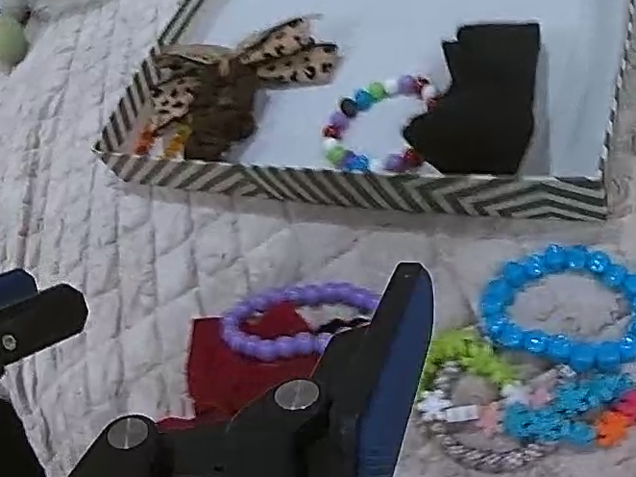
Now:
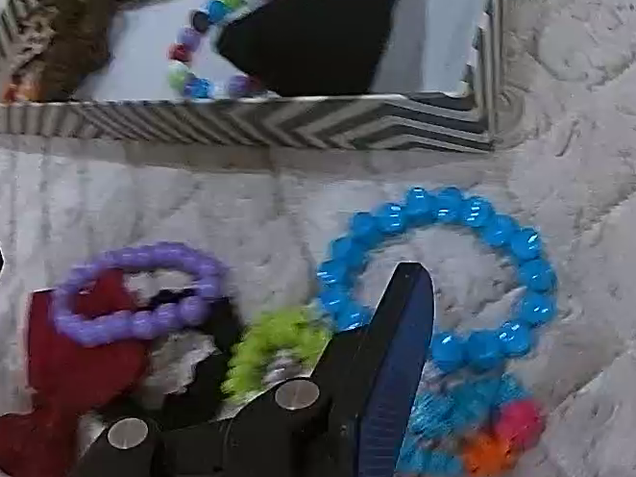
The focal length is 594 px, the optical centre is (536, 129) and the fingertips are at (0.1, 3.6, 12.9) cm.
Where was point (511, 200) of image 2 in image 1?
[622, 254]
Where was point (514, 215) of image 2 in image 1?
[625, 264]
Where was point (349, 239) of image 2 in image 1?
[502, 282]
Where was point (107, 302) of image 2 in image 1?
[284, 327]
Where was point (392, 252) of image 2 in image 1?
[532, 291]
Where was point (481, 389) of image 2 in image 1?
[607, 382]
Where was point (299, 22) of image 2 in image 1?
[462, 119]
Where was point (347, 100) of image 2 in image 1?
[509, 180]
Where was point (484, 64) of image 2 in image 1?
[609, 158]
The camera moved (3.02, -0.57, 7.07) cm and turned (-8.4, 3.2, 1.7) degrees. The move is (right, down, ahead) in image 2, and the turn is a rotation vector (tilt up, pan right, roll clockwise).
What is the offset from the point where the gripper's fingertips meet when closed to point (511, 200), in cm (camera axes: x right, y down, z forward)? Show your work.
In image 1: (622, 254)
Lens distortion: small
Corrected for the turn = (622, 254) rotated by (8.4, -3.2, -1.7) degrees = (589, 163)
Disparity in x = 589 − 511 = 78 px
Pixels from centre = 589 − 536 = 53 px
Depth = (focal length × move right − pixels from centre × move ahead) ÷ disparity = (594 × 3.02 − 53 × 7.07) ÷ 78 = (1793.88 − 374.71) ÷ 78 = 1419.17 ÷ 78 = 18.2 cm
Right of the camera = (x − centre x) × depth ÷ focal length = (511 − 536) × 18.2 ÷ 594 = -0.8 cm
Down from the camera = (y − centre y) × depth ÷ focal length = (200 − 129) × 18.2 ÷ 594 = 2.2 cm
Offset = (right, down, depth) − fingertips = (-0.8, 2.2, 18.2) − (0.1, 3.6, 12.9) = (-0.9, -1.4, 5.3) cm
If I closed now, would that point be between the fingertips? no
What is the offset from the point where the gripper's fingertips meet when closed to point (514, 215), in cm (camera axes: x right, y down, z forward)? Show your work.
In image 1: (625, 264)
Lens distortion: small
Corrected for the turn = (625, 264) rotated by (8.4, -3.2, -1.7) degrees = (592, 172)
Disparity in x = 592 − 514 = 78 px
Pixels from centre = 592 − 536 = 56 px
Depth = (focal length × move right − pixels from centre × move ahead) ÷ disparity = (594 × 3.02 − 56 × 7.07) ÷ 78 = (1793.88 − 395.92) ÷ 78 = 1397.96 ÷ 78 = 17.9 cm
Right of the camera = (x − centre x) × depth ÷ focal length = (514 − 536) × 17.9 ÷ 594 = -0.7 cm
Down from the camera = (y − centre y) × depth ÷ focal length = (215 − 129) × 17.9 ÷ 594 = 2.6 cm
Offset = (right, down, depth) − fingertips = (-0.7, 2.6, 17.9) − (0.1, 3.6, 12.9) = (-0.8, -1.0, 5.0) cm
If I closed now, would that point be between the fingertips? no
